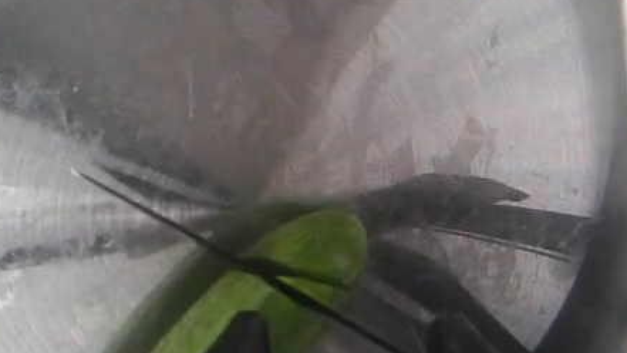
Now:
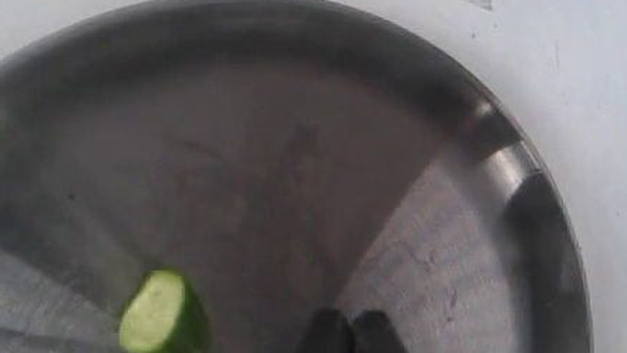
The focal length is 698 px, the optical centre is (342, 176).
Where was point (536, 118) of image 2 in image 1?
out of view
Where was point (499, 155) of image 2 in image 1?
out of view
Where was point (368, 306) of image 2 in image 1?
[367, 60]
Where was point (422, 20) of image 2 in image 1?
out of view
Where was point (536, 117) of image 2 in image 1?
out of view
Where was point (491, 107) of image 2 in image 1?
out of view
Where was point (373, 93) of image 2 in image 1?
out of view
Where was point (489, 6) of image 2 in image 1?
out of view
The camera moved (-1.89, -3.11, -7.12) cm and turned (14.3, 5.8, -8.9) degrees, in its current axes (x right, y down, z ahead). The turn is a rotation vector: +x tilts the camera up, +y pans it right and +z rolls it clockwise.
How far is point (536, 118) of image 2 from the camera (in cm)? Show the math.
Same point in image 1: out of view, so can't triangulate
Depth ≈ 27.5 cm
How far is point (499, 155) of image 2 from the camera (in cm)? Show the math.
Same point in image 1: out of view, so can't triangulate
Depth ≈ 25.5 cm
